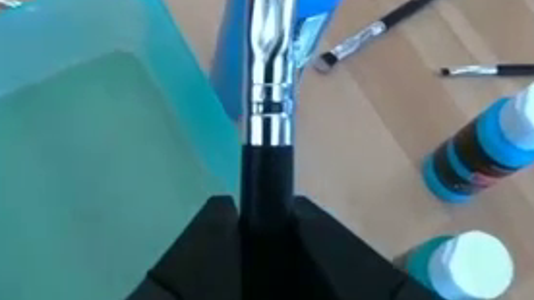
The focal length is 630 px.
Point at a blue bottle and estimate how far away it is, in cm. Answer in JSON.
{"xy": [509, 138], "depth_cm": 29.3}
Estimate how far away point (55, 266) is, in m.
0.33
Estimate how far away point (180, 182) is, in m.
0.35
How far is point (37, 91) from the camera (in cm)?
36.4
